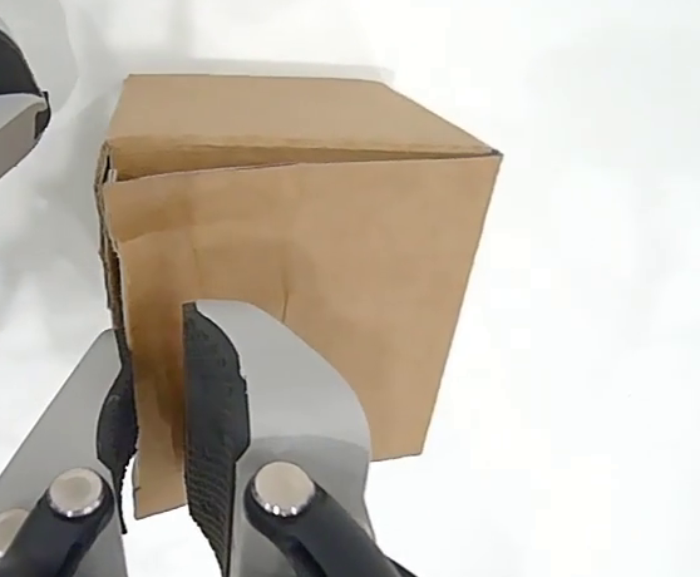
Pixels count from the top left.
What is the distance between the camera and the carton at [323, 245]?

0.125 meters.

